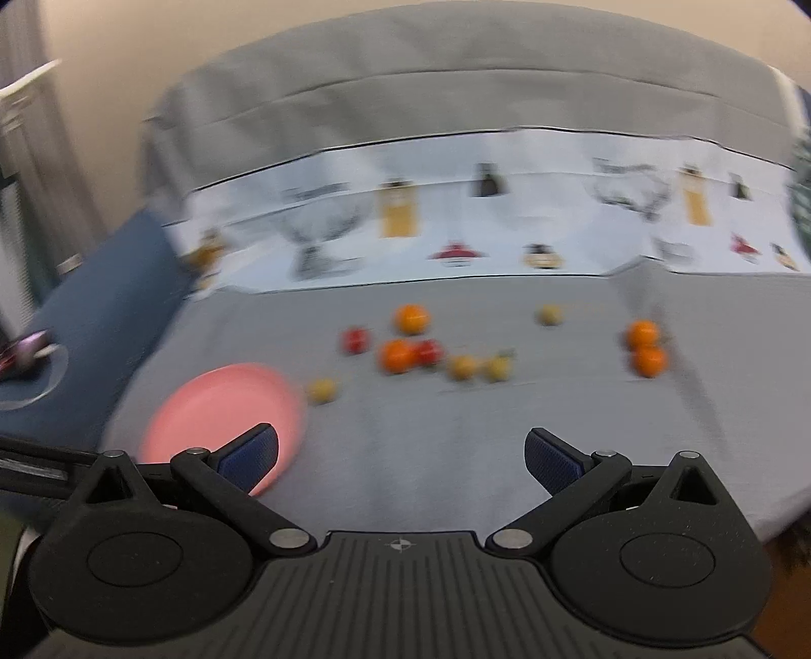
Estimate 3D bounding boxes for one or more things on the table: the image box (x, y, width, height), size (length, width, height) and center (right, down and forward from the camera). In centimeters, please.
- orange fruit: [632, 346, 36, 32]; [5.2, 3.2, 2.1]; [28.9, 3.6, 37.6] cm
- yellow-green fruit: [448, 355, 30, 26]; [3.3, 2.1, 1.6]; [6.3, 4.4, 41.8] cm
- orange fruit: [379, 339, 38, 35]; [4.0, 3.2, 2.2]; [-0.7, 3.3, 44.0] cm
- red apple: [416, 339, 28, 28]; [2.9, 2.5, 1.8]; [2.8, 3.0, 43.9] cm

